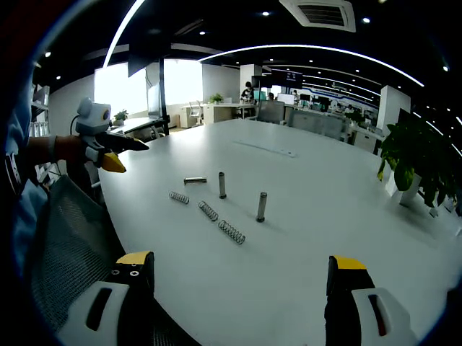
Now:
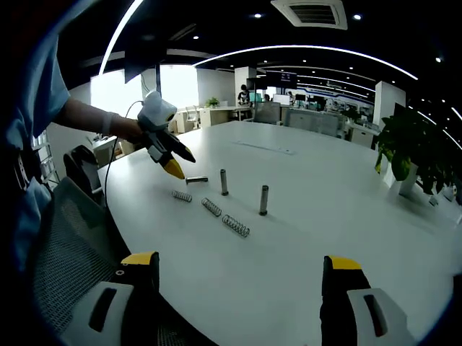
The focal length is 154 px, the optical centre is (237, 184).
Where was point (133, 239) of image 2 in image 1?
[129, 240]
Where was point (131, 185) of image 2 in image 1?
[130, 183]
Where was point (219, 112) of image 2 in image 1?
[223, 109]
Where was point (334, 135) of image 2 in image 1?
[337, 137]
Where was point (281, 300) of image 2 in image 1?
[272, 309]
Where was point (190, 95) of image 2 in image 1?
[195, 90]
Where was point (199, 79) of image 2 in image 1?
[204, 75]
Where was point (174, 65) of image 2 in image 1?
[179, 60]
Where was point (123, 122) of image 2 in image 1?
moved
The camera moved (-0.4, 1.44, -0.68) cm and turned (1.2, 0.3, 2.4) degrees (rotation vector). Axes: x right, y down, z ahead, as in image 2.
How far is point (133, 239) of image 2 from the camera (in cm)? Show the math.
In image 1: (129, 240)
Lens distortion: too large to triangulate
Estimated depth ≈ 22.3 cm
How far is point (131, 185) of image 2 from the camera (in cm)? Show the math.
In image 1: (130, 183)
Lens distortion: too large to triangulate
Estimated depth ≈ 39.0 cm
